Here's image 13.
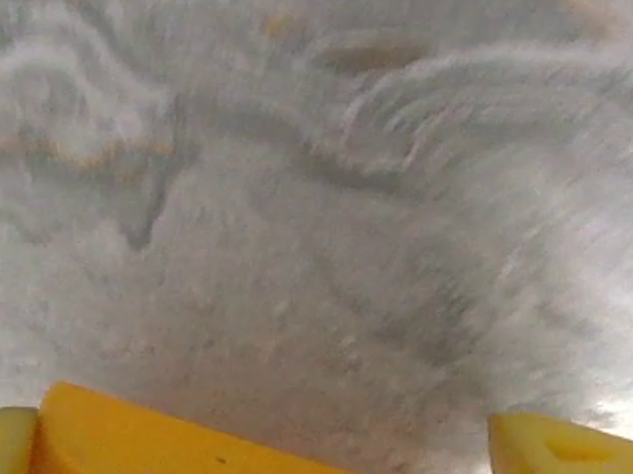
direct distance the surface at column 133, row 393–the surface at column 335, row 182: 4.4 centimetres
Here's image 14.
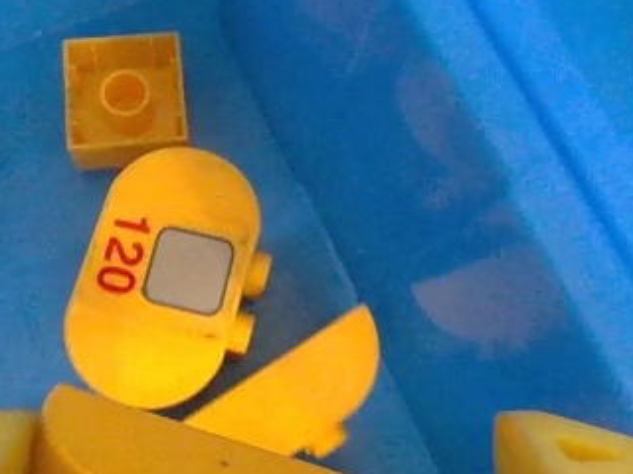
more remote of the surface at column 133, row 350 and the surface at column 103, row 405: the surface at column 133, row 350
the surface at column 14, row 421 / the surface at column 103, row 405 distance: 1.0 centimetres
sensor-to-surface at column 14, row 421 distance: 8.6 centimetres
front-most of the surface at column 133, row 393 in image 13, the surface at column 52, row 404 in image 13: the surface at column 52, row 404 in image 13
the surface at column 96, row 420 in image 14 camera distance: 8.8 centimetres
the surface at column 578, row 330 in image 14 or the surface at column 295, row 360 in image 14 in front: the surface at column 578, row 330 in image 14
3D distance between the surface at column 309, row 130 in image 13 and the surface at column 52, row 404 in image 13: 4.8 centimetres
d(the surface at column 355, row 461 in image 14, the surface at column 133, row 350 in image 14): 7.0 centimetres
